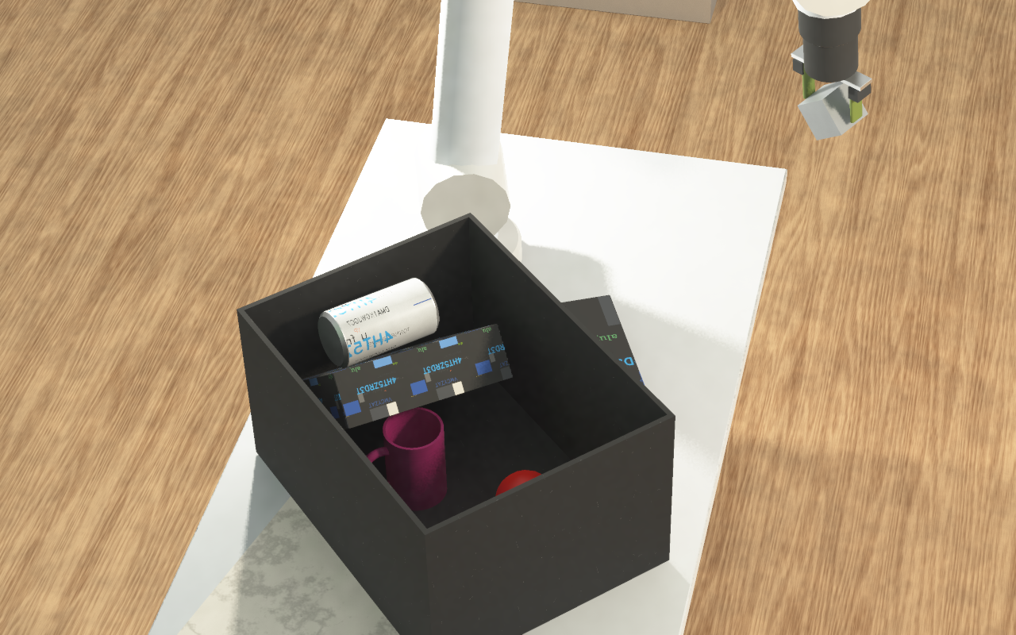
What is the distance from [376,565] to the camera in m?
2.309

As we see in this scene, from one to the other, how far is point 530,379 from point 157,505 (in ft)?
3.502

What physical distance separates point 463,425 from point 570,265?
32.1 cm

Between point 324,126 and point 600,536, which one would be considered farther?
point 324,126

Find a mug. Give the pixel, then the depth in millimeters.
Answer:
(414, 457), 2406 millimeters

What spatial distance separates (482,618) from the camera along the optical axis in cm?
227.2

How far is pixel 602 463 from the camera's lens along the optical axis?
2.234 m

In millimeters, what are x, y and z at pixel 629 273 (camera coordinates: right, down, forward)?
(153, -56, 2768)

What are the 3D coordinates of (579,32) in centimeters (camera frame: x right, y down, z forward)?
(14.1, -56.4, 434.5)

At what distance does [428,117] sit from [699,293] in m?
1.501

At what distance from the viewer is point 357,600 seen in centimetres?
236.8

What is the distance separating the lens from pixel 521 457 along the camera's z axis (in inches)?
99.23

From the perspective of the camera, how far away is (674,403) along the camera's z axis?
259.0 cm

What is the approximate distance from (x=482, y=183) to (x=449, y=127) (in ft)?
0.266

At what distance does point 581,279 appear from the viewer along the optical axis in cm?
276.2

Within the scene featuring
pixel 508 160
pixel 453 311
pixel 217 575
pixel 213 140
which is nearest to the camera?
pixel 217 575

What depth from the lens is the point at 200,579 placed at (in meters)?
2.399

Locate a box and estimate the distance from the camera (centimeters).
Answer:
(412, 376), 238.7 centimeters

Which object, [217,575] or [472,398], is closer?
[217,575]
